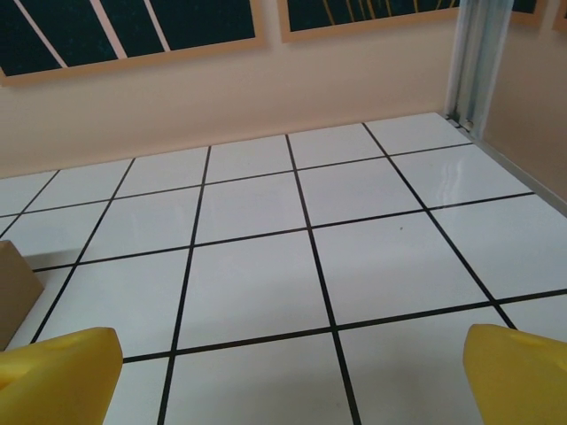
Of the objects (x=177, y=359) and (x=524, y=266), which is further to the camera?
(x=524, y=266)

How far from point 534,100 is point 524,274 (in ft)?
0.80

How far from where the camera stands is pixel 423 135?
404 mm

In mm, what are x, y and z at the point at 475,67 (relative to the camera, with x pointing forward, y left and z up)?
(438, -243, 188)

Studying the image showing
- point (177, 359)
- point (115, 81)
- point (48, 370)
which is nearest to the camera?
point (48, 370)

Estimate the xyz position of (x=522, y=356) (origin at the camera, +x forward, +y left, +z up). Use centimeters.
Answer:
(7.1, -4.9, -2.9)

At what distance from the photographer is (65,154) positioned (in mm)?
477

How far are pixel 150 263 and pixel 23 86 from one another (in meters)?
0.33

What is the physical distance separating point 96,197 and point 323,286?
28.1 cm

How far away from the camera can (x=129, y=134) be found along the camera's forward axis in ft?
1.54

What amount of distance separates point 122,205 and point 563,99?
1.471 ft

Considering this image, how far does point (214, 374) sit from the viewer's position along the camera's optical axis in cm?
19.8

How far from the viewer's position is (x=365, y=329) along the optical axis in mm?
210

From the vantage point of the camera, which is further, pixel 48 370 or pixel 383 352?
pixel 383 352

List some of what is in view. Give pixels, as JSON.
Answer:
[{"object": "paper box", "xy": [12, 285]}]

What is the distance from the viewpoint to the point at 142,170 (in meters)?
0.42

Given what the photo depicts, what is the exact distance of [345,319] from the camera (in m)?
0.22

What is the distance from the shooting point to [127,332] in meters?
0.23
